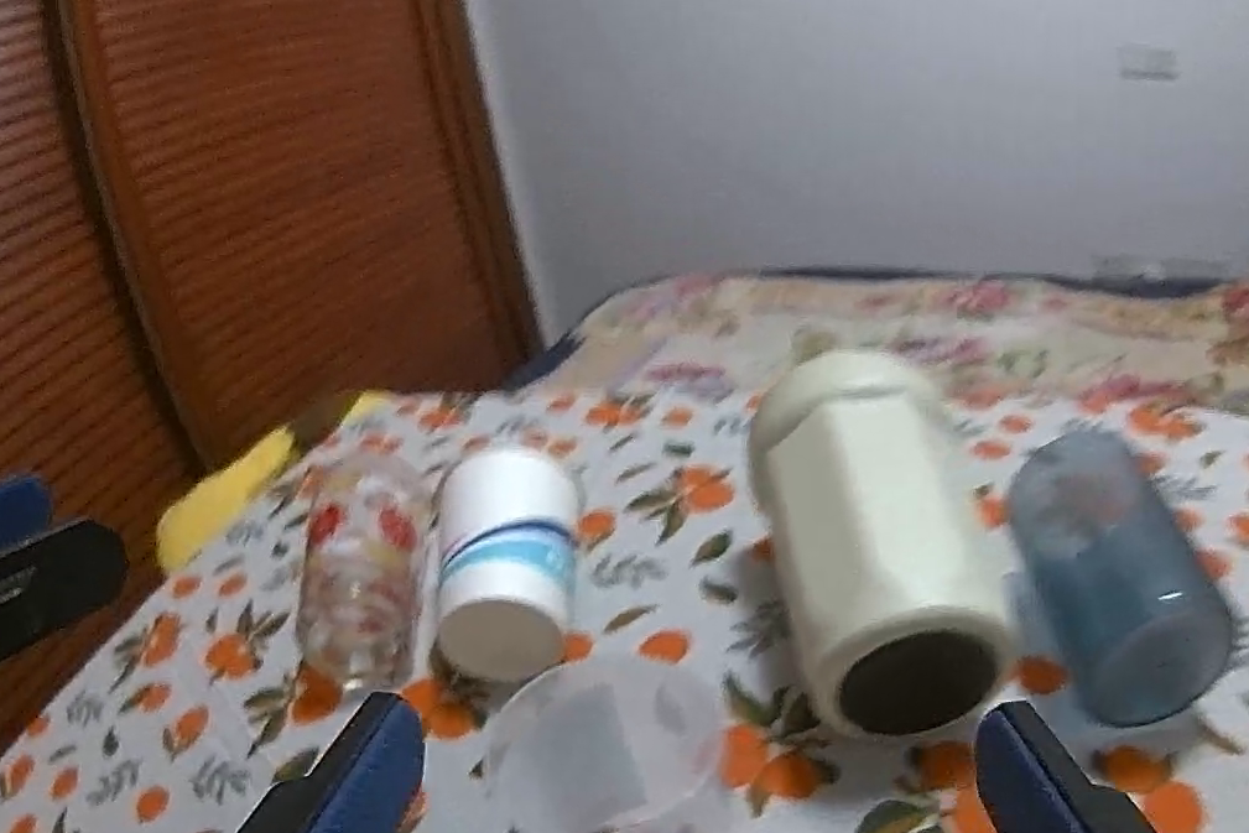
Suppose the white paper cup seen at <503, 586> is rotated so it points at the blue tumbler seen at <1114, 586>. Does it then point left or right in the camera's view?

right

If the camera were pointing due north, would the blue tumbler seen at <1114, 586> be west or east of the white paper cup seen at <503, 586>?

east

